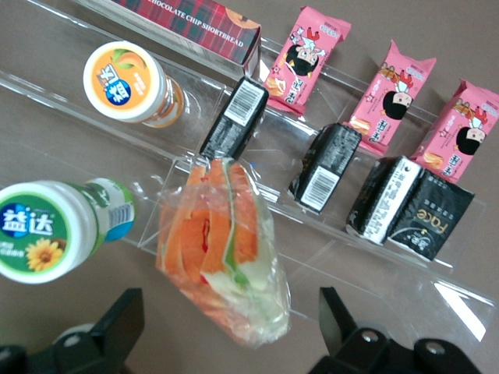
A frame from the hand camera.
Swiping the orange-lidded bottle @ (129, 83) toward the gripper: right or left, from the camera's view?
1. right 2. left
Answer:
1
A pointer held at the green-lidded bottle @ (54, 231) should indicate the orange-lidded bottle @ (129, 83). Which way in the image does it aim horizontally, left or right?
1. right 2. left
Answer:
1
